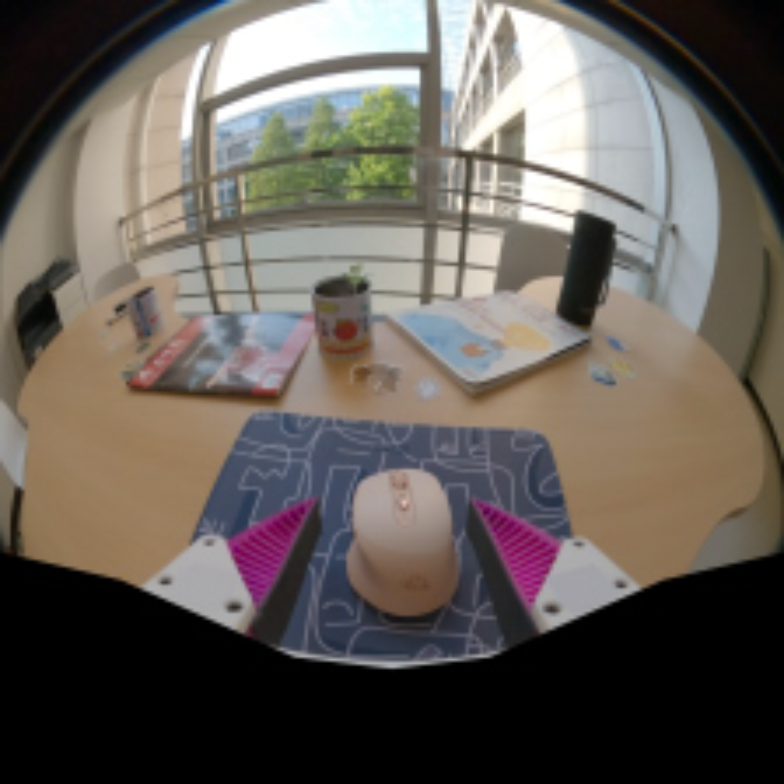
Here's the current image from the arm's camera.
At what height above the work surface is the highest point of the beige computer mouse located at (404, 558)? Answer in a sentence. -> Measured up from the work surface, the highest point of the beige computer mouse located at (404, 558) is at 0.050 metres.
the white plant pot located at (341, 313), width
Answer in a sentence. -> To fit around the white plant pot located at (341, 313), the fingers should spread 0.062 metres.
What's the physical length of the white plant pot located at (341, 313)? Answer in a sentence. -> The length of the white plant pot located at (341, 313) is about 0.096 metres.
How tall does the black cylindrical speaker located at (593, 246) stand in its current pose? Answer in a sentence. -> The black cylindrical speaker located at (593, 246) rises 0.195 metres from the work surface.
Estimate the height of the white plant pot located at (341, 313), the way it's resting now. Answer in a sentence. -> The white plant pot located at (341, 313) rises 0.085 metres from the work surface.
